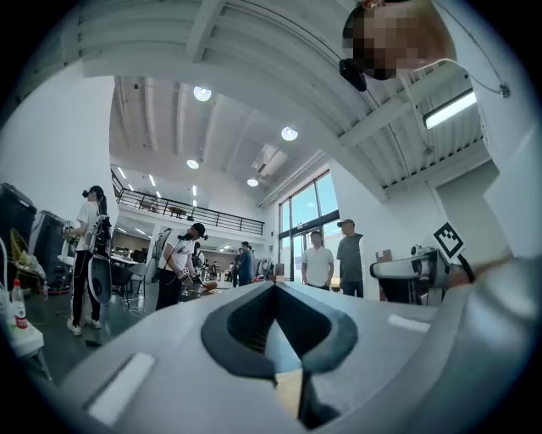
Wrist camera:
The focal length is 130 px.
Input: Need depth of the spot at pixel x=226, y=236 from the camera.
A: 19 feet
B: 9 feet
Output: A
Input: Between the spot at pixel x=185, y=127 and the spot at pixel x=333, y=246, what's the distance?
A: 5 feet
B: 24 feet
C: 11 feet
D: 2 feet
Output: B
Input: Which lies at the greater depth: the spot at pixel x=337, y=153 or the spot at pixel x=280, y=167?
A: the spot at pixel x=337, y=153
B: the spot at pixel x=280, y=167
Output: B
